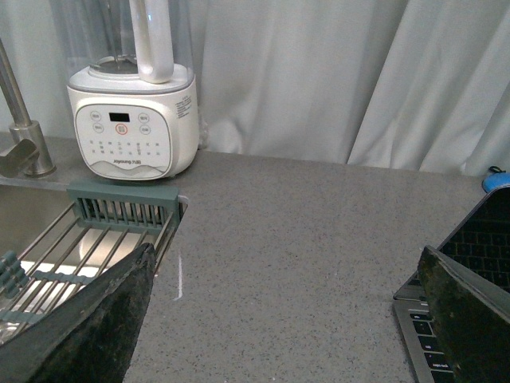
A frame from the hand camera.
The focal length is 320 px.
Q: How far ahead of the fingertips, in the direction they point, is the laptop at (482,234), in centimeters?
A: 13.8 cm
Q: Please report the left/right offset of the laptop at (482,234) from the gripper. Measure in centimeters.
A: right 18.5 cm
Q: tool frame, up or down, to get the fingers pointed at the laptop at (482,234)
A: down
